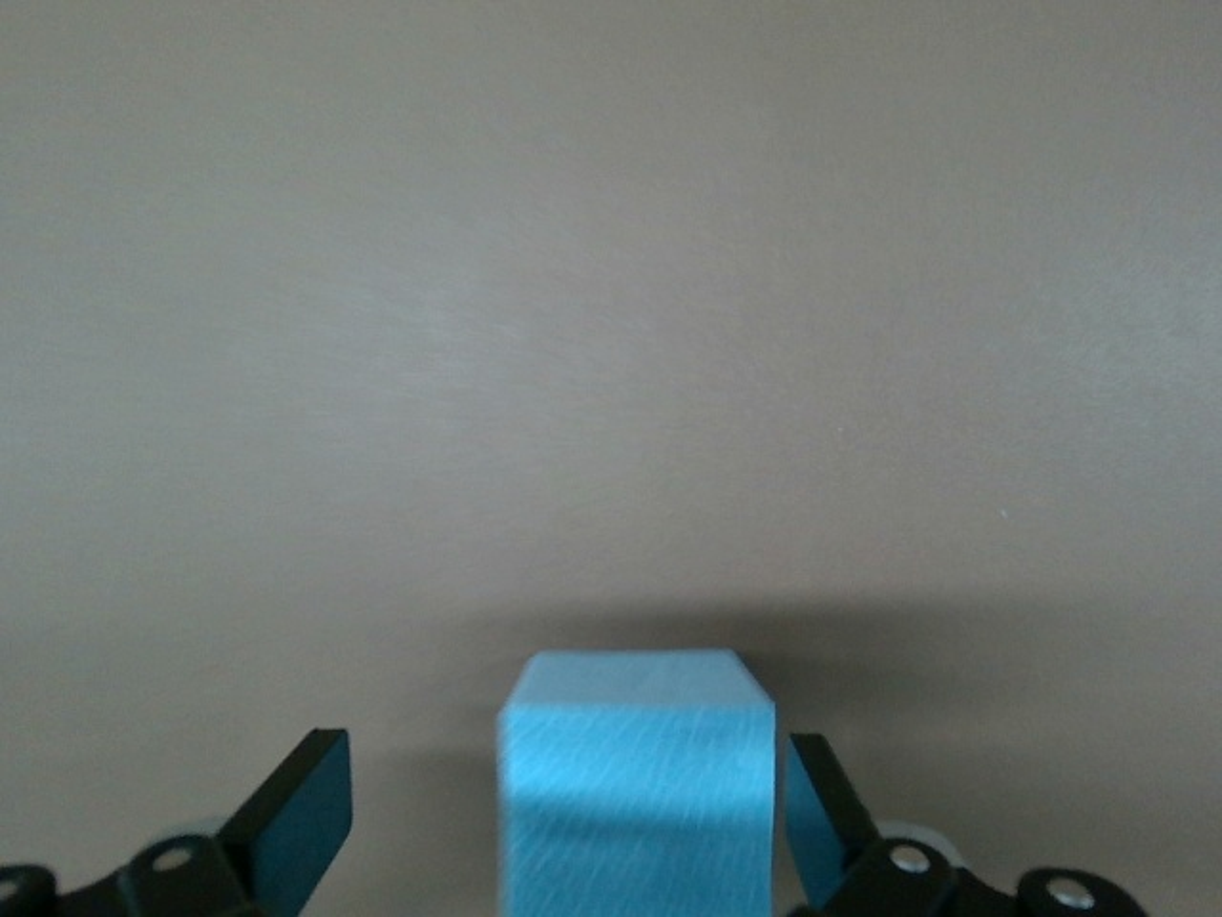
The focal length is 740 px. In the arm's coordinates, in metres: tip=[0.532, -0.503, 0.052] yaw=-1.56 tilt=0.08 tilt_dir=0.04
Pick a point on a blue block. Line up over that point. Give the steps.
Blue block: at (638, 784)
Spot straight below the gripper: (570, 746)
Offset right in the image ≈ 0.015 m
Offset up in the image ≈ 0.002 m
Image right, in the arm's axes = (cos(yaw), sin(yaw)) = (cos(-1.56), sin(-1.56)) = (0.011, -1.000)
Image up, in the arm's axes = (-sin(yaw), cos(yaw)) = (1.000, 0.011)
Move = offset right × image right + offset up × image up = 0.015 × (0.011, -1.000) + 0.002 × (1.000, 0.011) = (0.002, -0.015) m
New position = tip + move = (0.532, -0.503) + (0.002, -0.015) = (0.534, -0.518) m
Distance to move = √(0.002² + (-0.015)²) = 0.015 m
Already lined up (within 0.02 m)? 0.015 < 0.02, so yes
